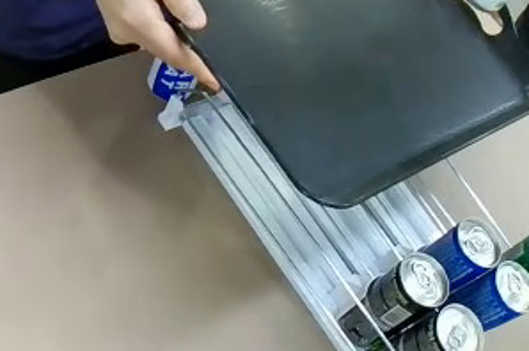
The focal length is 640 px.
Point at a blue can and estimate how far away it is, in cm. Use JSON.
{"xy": [501, 295], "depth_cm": 55.6}
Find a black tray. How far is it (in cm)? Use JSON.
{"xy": [339, 43], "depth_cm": 55.5}
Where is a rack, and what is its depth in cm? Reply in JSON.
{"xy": [327, 250], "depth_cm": 66.8}
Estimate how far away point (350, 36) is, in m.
0.57
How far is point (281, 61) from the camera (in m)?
0.51
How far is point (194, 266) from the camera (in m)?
0.60
